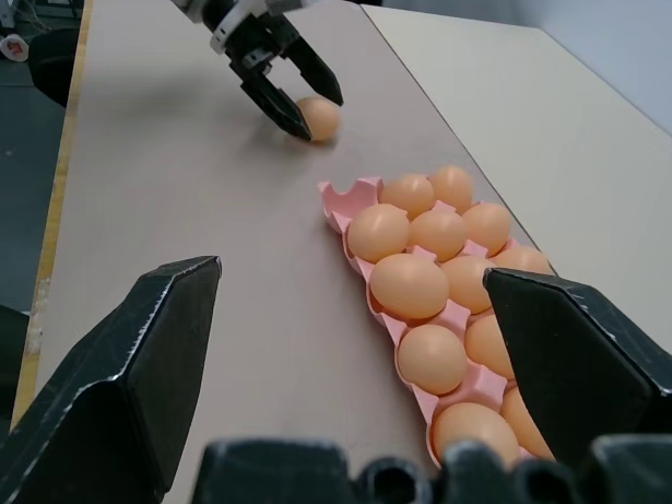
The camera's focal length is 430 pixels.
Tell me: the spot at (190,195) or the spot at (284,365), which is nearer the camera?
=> the spot at (284,365)
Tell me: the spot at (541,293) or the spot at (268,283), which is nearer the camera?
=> the spot at (541,293)
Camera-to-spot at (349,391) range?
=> about 10.0 inches
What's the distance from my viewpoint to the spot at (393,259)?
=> about 10.6 inches
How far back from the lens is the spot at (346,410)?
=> about 9.7 inches
